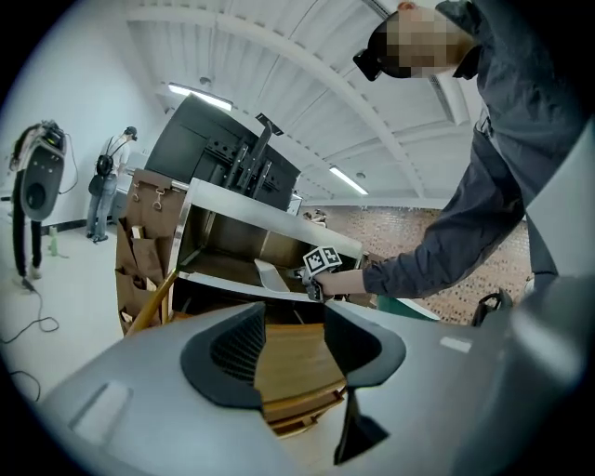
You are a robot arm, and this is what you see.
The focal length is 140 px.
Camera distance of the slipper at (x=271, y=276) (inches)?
24.0 inches
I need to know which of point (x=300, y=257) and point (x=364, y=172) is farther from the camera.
Point (x=364, y=172)
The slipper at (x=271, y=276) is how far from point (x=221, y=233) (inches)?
17.4 inches
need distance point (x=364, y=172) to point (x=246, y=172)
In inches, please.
124.0 inches
